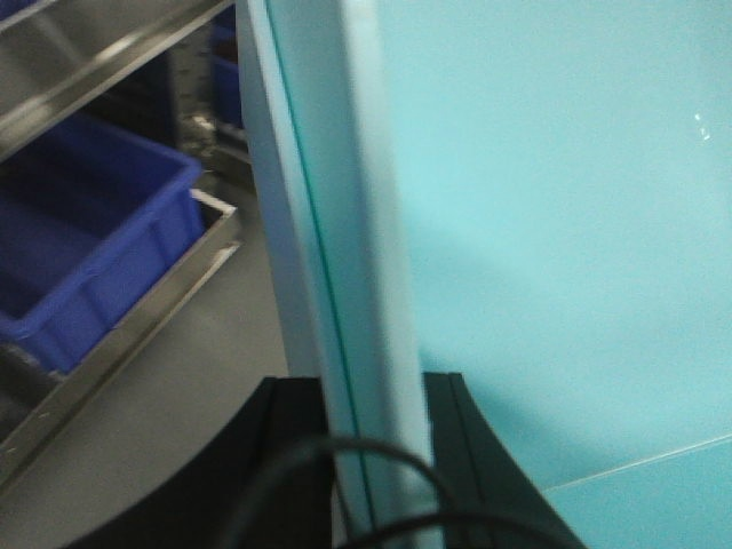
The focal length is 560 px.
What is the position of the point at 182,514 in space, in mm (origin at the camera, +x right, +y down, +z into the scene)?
(-20, 31, 68)

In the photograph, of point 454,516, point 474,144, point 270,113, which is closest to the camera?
point 454,516

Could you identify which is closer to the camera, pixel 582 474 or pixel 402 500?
pixel 402 500

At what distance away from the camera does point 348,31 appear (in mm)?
73

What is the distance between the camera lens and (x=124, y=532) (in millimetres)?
65

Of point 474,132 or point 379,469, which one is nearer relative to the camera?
point 379,469

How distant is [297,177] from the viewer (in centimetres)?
9.8

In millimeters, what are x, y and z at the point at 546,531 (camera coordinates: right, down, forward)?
(22, 33, 66)

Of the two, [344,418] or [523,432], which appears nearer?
[344,418]

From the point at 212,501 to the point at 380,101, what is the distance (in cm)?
5.4

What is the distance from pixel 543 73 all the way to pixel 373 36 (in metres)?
0.14

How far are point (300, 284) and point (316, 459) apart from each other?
0.03m

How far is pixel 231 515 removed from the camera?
0.07 metres

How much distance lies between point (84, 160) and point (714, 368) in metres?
1.04

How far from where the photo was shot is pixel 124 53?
0.61 m

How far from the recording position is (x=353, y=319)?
8.1 cm

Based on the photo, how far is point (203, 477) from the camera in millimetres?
75

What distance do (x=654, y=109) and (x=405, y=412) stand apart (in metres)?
0.18

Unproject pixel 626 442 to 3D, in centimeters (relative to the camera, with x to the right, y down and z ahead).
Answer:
(10.0, 7.1, 21.0)

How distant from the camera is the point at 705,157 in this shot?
8.24 inches

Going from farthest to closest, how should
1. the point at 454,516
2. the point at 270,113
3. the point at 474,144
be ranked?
the point at 474,144 → the point at 270,113 → the point at 454,516

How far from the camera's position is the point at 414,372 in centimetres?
7.3

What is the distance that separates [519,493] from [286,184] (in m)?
0.06
